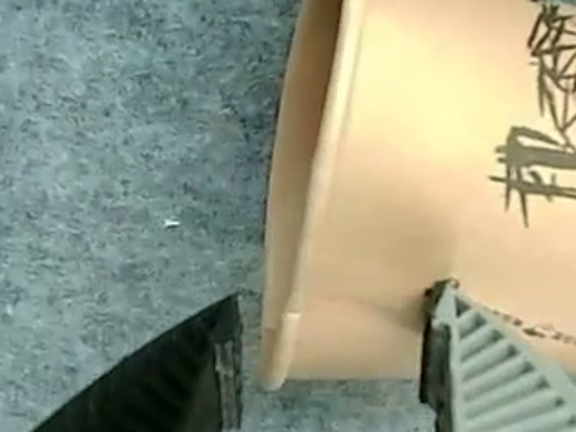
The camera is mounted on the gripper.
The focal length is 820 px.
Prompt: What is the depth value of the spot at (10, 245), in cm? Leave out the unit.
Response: 18.1

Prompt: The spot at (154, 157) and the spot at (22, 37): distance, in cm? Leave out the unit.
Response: 3.5

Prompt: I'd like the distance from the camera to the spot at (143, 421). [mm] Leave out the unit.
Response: 105

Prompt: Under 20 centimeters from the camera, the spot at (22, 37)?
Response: Yes.

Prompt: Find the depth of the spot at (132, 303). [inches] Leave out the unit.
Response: 7.4

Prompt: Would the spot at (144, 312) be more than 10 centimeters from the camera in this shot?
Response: Yes.

